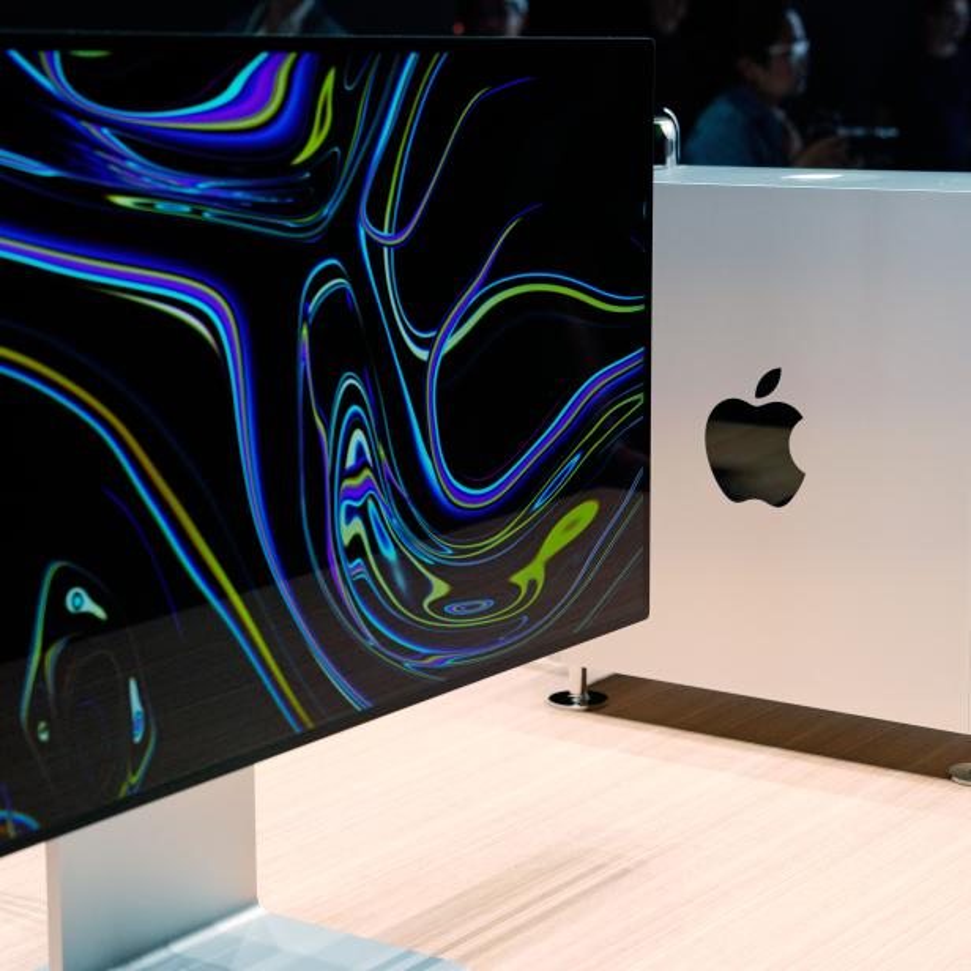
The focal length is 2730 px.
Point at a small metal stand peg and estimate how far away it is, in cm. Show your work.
Pixel: (577, 694)
Edge pixels: (552, 694), (609, 699)
Size in the image = √((609 − 552)² + (699 − 694)²) = 57 px
Real size ≈ 4.7 cm
Depth = focal length × real size ÷ size in the image = 2730 × 4.7 ÷ 57 = 225.1 cm
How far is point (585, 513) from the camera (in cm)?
169.0
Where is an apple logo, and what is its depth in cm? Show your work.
Pixel: (754, 448)
Edge pixels: (758, 382), (758, 498)
Size in the image = 498 − 382 = 116 px
Real size ≈ 9.1 cm
Depth = focal length × real size ÷ size in the image = 2730 × 9.1 ÷ 116 = 214.2 cm
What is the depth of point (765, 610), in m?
2.16
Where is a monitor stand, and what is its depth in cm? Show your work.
Pixel: (186, 897)
Edge pixels: (48, 866), (457, 967)
Size in the image = √((457 − 48)² + (967 − 866)²) = 421 px
Real size ≈ 24.9 cm
Depth = focal length × real size ÷ size in the image = 2730 × 24.9 ÷ 421 = 161.5 cm
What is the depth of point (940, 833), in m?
1.97
